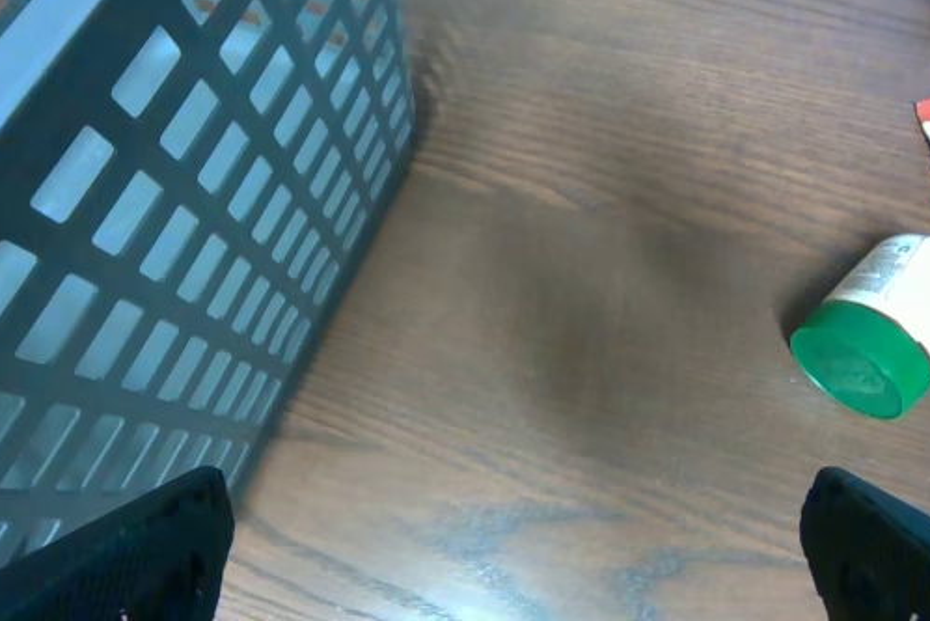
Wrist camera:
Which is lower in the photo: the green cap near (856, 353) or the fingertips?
the fingertips

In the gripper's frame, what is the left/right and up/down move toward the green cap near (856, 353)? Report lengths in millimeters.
173 mm right and 91 mm down

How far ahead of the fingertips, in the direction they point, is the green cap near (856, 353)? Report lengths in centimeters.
18.6 cm

